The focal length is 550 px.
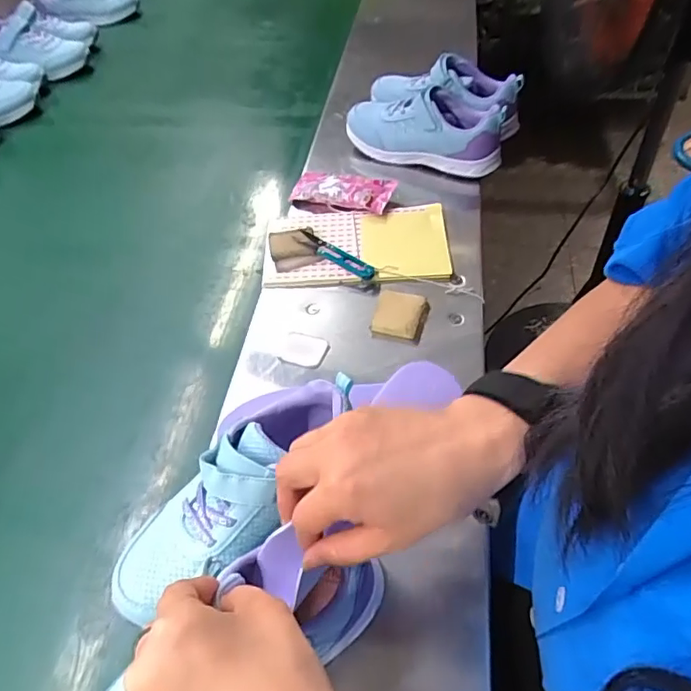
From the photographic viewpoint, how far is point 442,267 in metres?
0.61

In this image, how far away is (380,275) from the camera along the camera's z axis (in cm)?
60.1

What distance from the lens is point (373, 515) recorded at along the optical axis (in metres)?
0.28

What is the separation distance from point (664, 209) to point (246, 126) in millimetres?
725

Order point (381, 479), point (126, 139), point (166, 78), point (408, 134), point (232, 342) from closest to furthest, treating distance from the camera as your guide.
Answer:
point (381, 479), point (232, 342), point (408, 134), point (126, 139), point (166, 78)

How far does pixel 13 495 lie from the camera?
1.607 ft

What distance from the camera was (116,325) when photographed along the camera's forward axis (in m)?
0.60

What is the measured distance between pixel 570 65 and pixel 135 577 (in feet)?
2.93

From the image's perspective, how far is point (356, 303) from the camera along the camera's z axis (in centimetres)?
59.8

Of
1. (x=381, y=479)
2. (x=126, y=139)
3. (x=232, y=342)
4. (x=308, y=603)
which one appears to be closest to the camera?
(x=381, y=479)

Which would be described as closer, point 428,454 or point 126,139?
point 428,454

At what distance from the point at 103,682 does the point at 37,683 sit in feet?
0.17

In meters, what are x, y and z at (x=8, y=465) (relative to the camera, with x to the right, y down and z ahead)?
(-0.312, 0.111, 0.511)

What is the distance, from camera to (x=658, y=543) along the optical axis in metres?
0.19

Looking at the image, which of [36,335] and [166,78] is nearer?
[36,335]

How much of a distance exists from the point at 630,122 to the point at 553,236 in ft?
1.92

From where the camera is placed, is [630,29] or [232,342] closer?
[232,342]

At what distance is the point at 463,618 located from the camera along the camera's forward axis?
0.49m

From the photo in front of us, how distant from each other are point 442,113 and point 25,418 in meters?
0.59

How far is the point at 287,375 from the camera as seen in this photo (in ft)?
1.74

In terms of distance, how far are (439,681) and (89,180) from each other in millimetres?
802

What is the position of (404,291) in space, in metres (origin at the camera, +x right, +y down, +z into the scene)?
(0.063, -0.058, 0.591)

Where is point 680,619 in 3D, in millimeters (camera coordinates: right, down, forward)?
(111, 91, 180)
